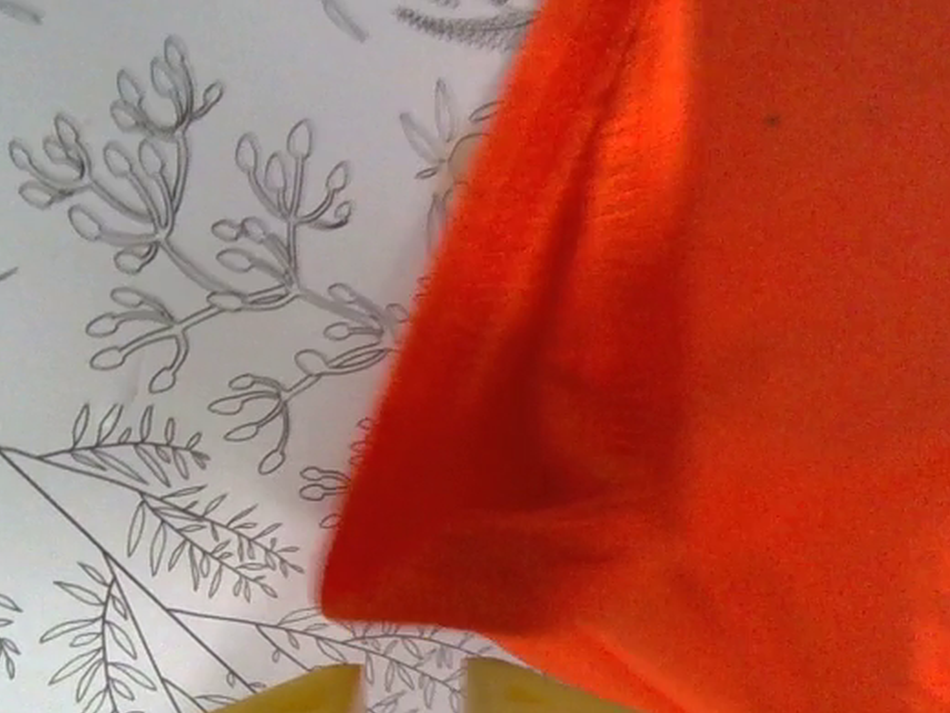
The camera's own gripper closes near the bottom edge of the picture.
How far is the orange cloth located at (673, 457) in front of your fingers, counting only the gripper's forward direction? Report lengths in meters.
Approximately 0.069m.
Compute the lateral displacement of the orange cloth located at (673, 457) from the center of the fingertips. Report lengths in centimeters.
Right by 5.8cm.
